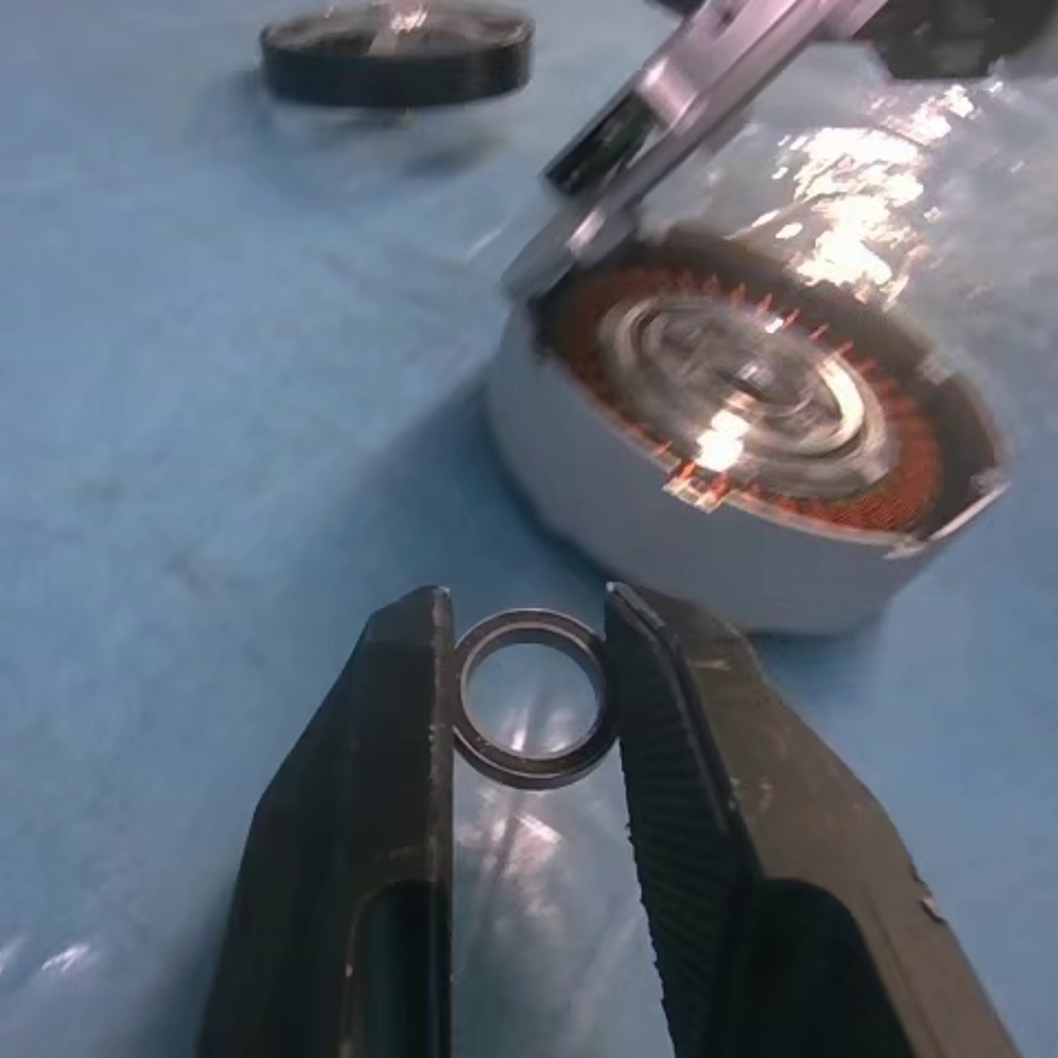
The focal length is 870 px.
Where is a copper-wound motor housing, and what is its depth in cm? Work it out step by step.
Pixel: (754, 446)
Edge pixels: (508, 331), (953, 535)
Apparent span = √((953 - 508)² + (535 - 331)²) = 490 px
Real span ≈ 7.5 cm
Distance from the camera = focal length × real span / apparent span = 870 × 7.5 / 490 = 13.3 cm
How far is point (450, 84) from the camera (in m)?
0.238
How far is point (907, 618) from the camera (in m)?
0.160
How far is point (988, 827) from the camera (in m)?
0.131
